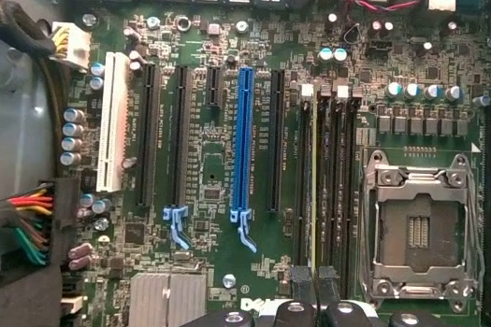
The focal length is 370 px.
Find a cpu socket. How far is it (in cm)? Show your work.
Location: (417, 230)
Endpoints: (418, 299), (424, 167)
Size in pixels = √((424 - 418)² + (299 - 167)²) = 132 px
Actual size ≈ 8.4 cm
Depth = focal length · actual size / size in pixels = 370 · 8.4 / 132 = 23.5 cm
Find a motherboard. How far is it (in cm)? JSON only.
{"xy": [212, 36], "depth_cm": 24.4}
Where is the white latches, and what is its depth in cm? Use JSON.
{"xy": [307, 90], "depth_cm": 22.5}
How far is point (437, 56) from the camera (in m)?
0.249
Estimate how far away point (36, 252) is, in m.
0.204
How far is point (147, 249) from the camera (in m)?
0.234
